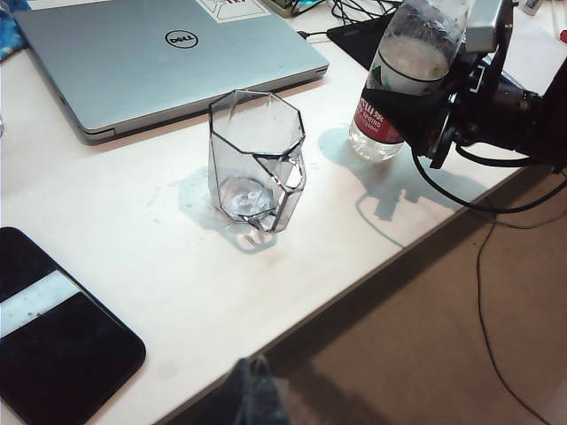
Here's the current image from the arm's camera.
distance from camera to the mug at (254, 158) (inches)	11.9
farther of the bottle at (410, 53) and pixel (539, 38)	pixel (539, 38)
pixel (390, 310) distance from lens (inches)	49.9
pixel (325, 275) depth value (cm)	37.0
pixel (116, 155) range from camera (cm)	40.5
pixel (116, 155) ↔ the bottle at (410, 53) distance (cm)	29.8
